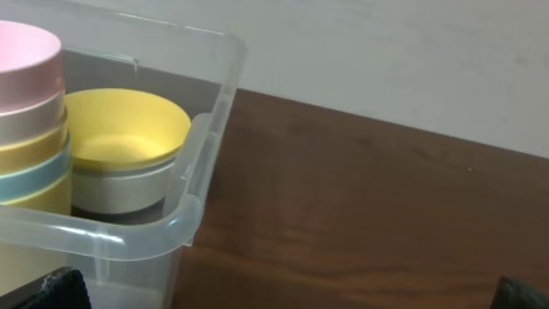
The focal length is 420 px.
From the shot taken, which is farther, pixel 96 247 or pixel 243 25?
pixel 243 25

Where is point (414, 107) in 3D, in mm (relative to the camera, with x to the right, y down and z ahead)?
(196, -66, 585)

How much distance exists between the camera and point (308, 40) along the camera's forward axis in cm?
55.7

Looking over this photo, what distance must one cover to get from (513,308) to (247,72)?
541 mm

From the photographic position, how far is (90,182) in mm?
302

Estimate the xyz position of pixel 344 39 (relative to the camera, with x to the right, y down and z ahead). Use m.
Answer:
(0.092, -0.150, 0.550)

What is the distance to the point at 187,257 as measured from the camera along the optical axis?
0.328m

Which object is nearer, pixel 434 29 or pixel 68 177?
pixel 68 177

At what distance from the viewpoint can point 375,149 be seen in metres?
0.538

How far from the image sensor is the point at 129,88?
1.284 ft

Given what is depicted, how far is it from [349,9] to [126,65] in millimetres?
291

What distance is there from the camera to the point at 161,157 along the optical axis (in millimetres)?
313

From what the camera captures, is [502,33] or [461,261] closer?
[461,261]

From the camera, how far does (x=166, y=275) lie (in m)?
0.189

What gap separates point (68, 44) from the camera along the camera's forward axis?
0.373m

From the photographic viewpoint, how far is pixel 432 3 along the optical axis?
0.510 metres

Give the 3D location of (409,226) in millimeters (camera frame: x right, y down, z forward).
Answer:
(133, 71, 413)

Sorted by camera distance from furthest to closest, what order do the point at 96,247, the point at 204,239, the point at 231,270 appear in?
the point at 204,239
the point at 231,270
the point at 96,247

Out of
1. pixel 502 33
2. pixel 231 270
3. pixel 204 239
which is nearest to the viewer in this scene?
pixel 231 270

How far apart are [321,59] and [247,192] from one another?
245mm

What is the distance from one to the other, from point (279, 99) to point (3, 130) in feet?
1.487

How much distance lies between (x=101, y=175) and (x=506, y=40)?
0.495 m

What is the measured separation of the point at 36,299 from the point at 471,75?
1.881 ft
